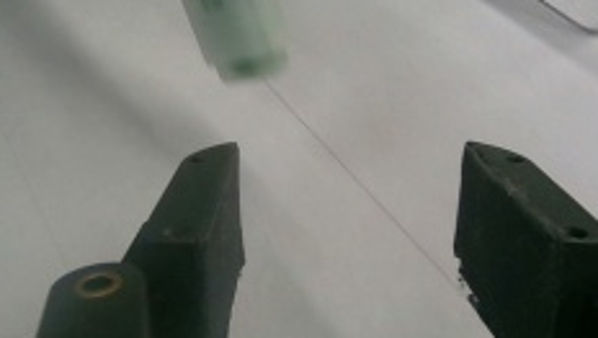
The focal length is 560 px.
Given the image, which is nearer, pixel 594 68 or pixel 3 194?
pixel 3 194

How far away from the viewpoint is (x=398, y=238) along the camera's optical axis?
0.576 ft

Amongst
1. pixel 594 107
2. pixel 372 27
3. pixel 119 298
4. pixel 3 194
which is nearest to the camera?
pixel 119 298

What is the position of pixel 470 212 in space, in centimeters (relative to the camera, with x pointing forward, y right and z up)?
(9.7, 3.0, -0.8)

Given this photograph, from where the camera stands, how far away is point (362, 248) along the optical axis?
0.173m

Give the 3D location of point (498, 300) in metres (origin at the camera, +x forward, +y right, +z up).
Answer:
(0.089, 0.032, -0.021)

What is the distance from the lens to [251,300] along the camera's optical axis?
162mm

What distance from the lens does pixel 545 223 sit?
0.074 metres

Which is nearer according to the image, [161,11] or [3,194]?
[3,194]

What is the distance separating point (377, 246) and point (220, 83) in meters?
0.089

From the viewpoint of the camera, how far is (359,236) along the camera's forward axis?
0.176m

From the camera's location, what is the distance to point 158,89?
214 mm

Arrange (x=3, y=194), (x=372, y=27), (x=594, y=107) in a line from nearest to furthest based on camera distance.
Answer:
(x=3, y=194)
(x=594, y=107)
(x=372, y=27)

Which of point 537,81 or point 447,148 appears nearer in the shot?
point 447,148

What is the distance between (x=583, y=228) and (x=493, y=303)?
2.4cm

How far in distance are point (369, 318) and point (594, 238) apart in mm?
97

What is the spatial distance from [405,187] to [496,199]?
101 mm

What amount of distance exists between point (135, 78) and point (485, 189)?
0.162 metres

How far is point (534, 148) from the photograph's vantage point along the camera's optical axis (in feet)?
0.652

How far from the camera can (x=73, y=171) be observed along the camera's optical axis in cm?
19.0

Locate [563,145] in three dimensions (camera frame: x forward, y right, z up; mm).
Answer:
(199, 94, 8)

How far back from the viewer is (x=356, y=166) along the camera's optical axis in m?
0.192

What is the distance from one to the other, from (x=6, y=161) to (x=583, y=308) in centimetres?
18.3
